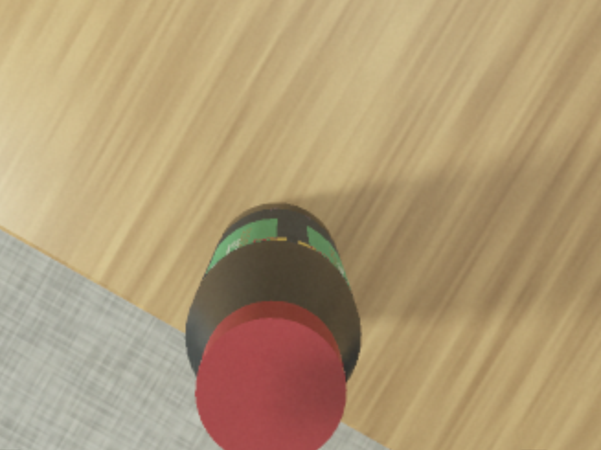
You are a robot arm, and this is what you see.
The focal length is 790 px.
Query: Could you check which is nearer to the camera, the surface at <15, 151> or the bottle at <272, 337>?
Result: bottle at <272, 337>
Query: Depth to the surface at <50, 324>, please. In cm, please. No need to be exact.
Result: 90
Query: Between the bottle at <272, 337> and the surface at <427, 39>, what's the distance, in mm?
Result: 145
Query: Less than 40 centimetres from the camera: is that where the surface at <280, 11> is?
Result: Yep.
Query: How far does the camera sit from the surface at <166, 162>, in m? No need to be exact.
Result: 0.27
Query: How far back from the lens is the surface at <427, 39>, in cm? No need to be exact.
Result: 26
